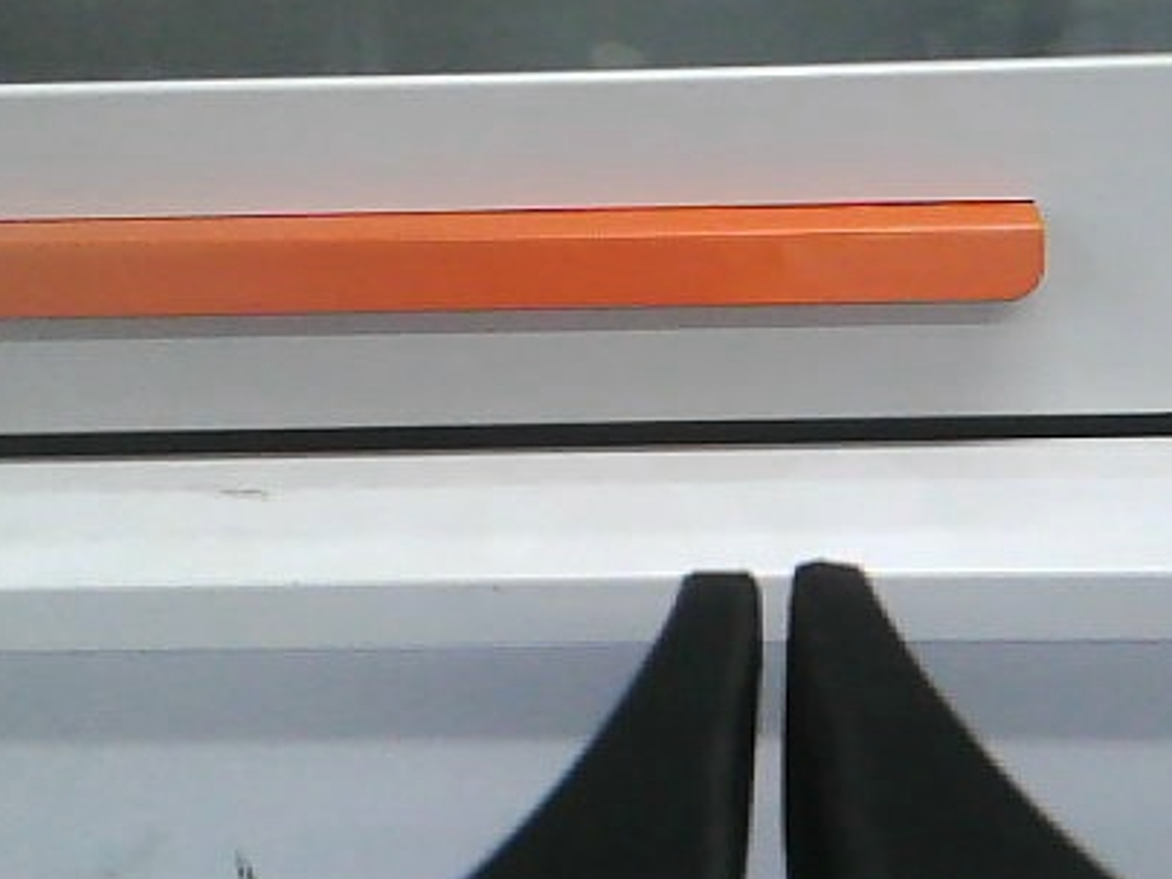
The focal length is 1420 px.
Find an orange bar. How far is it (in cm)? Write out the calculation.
Pixel: (819, 253)
Edge pixels: (442, 214), (444, 310)
Span in pixels = √((444 - 442)² + (310 - 214)²) = 96 px
Actual span ≈ 2.7 cm
Depth = focal length × actual span / span in pixels = 1420 × 2.7 / 96 = 39.9 cm
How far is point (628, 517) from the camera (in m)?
0.387
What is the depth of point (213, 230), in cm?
39.6
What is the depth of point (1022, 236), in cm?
38.5
